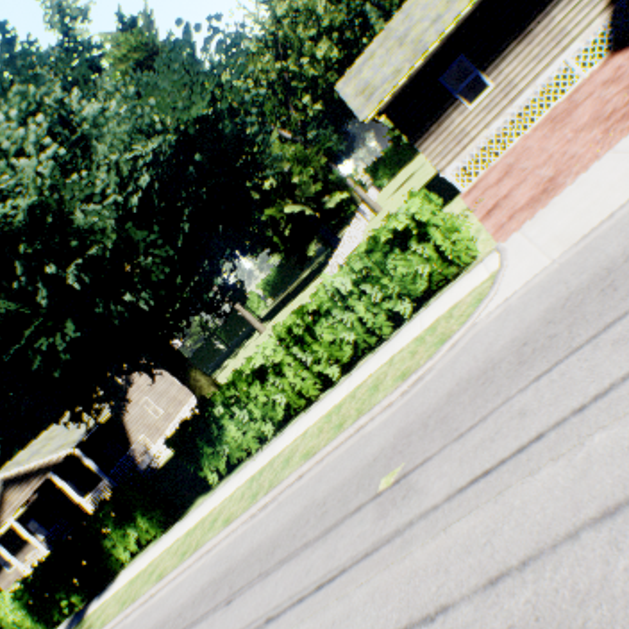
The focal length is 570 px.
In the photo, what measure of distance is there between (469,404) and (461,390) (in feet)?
1.83

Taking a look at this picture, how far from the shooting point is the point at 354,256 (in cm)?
1382

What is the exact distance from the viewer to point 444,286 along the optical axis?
14.2 meters

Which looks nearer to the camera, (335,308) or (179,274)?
(335,308)

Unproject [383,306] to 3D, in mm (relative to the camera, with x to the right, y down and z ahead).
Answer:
(1550, -153, 14125)

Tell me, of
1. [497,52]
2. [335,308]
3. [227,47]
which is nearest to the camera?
[227,47]

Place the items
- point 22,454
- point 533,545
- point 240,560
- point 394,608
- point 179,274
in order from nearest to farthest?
1. point 533,545
2. point 394,608
3. point 240,560
4. point 179,274
5. point 22,454

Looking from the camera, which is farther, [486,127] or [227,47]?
[486,127]

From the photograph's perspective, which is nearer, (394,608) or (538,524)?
(538,524)

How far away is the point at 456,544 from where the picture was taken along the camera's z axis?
5.97m

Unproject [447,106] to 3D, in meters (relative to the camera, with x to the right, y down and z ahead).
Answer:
(4.54, -7.34, 21.65)

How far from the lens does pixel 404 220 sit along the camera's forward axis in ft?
43.7

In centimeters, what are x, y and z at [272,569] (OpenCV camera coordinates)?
(-71, 409, 894)

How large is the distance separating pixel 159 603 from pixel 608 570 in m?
10.6

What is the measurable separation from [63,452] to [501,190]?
24324 mm

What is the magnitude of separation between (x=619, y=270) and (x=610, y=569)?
15.3ft

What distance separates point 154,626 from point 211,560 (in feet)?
5.74

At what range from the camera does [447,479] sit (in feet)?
23.3

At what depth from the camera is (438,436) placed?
820cm

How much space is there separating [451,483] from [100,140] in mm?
12146

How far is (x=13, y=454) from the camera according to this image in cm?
5493

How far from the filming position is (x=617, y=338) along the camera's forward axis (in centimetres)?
677

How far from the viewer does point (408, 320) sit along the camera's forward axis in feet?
47.1
